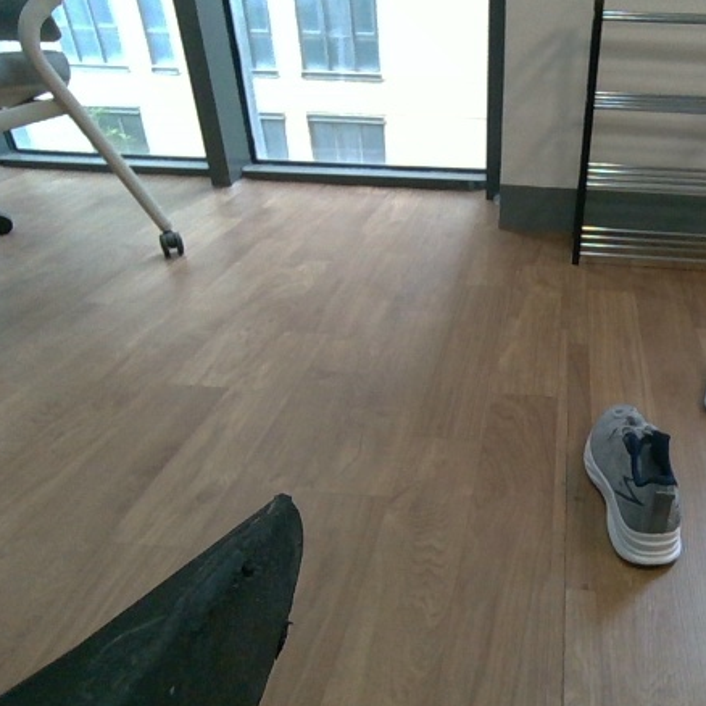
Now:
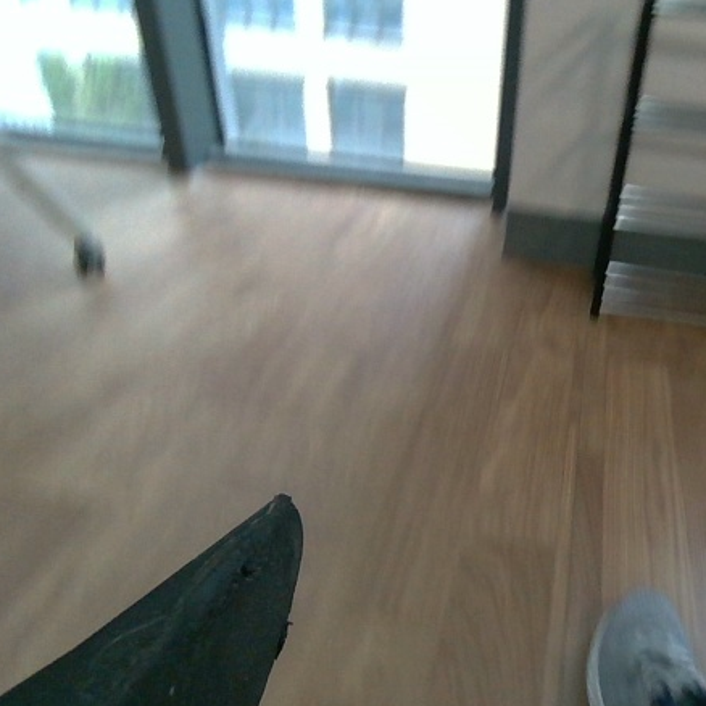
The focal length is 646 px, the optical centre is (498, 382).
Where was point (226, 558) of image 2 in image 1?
on the gripper
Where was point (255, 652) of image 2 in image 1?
on the gripper
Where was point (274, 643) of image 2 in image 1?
on the gripper
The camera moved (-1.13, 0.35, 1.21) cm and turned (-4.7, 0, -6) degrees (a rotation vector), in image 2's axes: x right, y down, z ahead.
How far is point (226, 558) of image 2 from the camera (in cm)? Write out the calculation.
Same point in image 1: it moves with the camera, so can't triangulate
Depth by eye ≈ 8.1 cm
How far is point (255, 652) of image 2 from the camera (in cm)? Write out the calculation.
Same point in image 1: it moves with the camera, so can't triangulate
Depth by eye ≈ 8.5 cm
